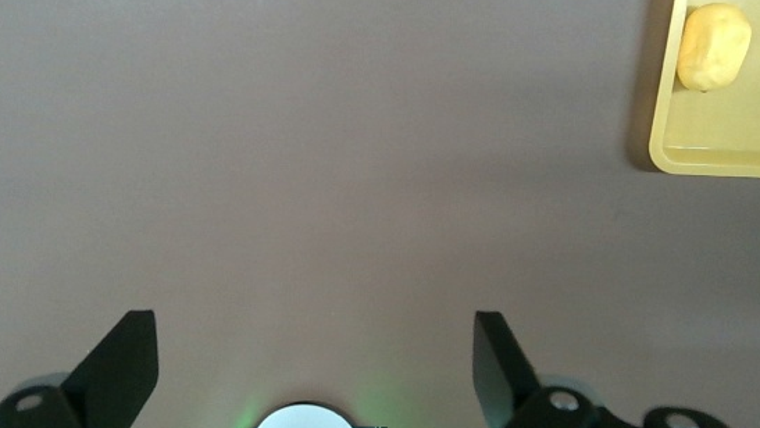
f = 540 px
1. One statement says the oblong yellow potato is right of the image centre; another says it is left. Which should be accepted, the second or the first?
The first
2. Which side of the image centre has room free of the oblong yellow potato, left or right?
Left
